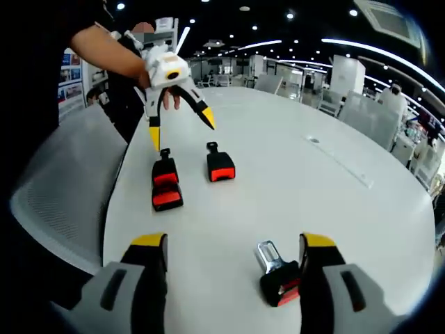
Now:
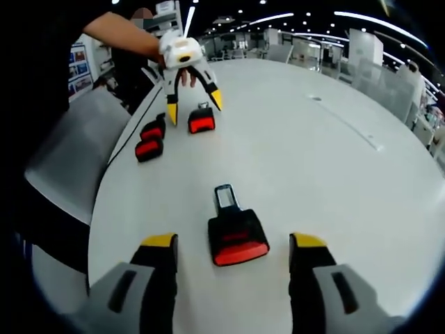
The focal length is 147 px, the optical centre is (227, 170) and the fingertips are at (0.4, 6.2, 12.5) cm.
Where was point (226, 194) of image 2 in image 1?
[268, 249]
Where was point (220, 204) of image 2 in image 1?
[264, 260]
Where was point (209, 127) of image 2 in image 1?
[229, 176]
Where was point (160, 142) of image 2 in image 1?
[179, 191]
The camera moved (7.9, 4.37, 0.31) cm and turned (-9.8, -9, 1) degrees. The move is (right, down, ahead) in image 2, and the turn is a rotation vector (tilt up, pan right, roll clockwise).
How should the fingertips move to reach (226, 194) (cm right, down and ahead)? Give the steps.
Same point in image 1: (268, 249)
Lens distortion: too large to triangulate
Depth ≈ 15.4 cm
Right of the camera = (x - centre x) · depth / focal length = (226 - 227) · 15.4 / 147 = -0.1 cm
Down from the camera = (y - centre y) · depth / focal length = (194 - 170) · 15.4 / 147 = 2.5 cm
Offset = (right, down, depth) - fingertips = (-0.1, 2.5, 15.4) - (0.4, 6.2, 12.5) = (-0.5, -3.7, 2.9) cm
Would the fingertips close on that exact spot? no
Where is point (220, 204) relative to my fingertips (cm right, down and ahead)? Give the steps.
Same point in image 1: (264, 260)
Lens distortion: too large to triangulate
Depth ≈ 14.4 cm
Right of the camera = (x - centre x) · depth / focal length = (220 - 227) · 14.4 / 147 = -0.7 cm
Down from the camera = (y - centre y) · depth / focal length = (204 - 170) · 14.4 / 147 = 3.3 cm
Offset = (right, down, depth) - fingertips = (-0.7, 3.3, 14.4) - (0.4, 6.2, 12.5) = (-1.1, -2.9, 1.9) cm
Would the fingertips close on that exact spot? no
